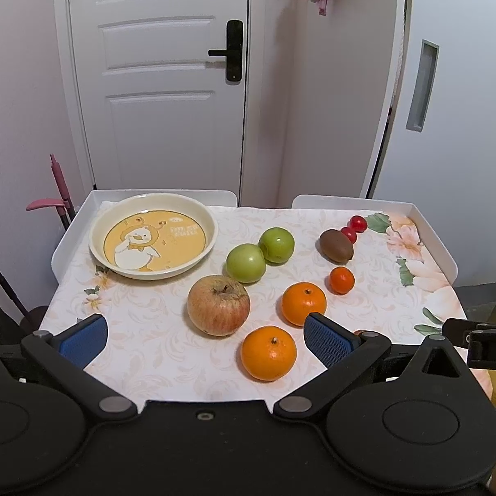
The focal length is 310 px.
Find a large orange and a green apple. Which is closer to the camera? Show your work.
Large orange: at (267, 352), depth ≈ 29.5 cm
Green apple: at (245, 261), depth ≈ 40.3 cm
Comparison: 29.5 < 40.3
Closer: large orange
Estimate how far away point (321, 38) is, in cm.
72.3
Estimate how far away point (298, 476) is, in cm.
4.0
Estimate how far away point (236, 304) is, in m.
0.328
